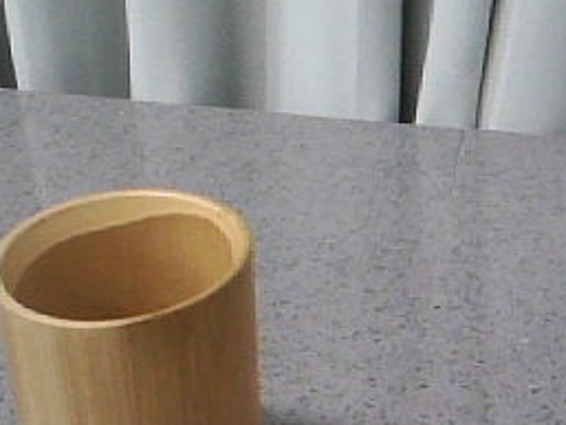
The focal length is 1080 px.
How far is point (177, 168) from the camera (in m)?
0.662
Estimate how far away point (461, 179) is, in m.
0.656
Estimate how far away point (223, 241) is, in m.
0.359
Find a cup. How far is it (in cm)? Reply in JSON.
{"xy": [122, 287], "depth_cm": 38.7}
